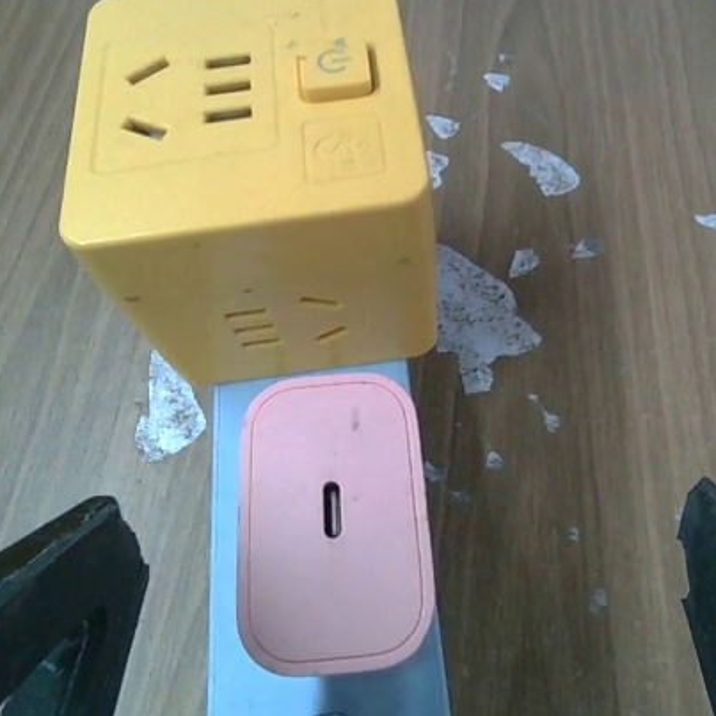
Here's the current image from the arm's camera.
Q: Next: overall length of the pink charger at (336, 594).
[A] 0.02 meters
[B] 0.07 meters
[C] 0.03 meters
[D] 0.04 meters
A: D
Q: Hey, how wide's the pink charger at (336, 594)?
[A] 0.05 meters
[B] 0.03 meters
A: B
Q: What distance separates the yellow cube at (249, 199) from the camera?
[A] 0.06 meters
[B] 0.11 meters
A: B
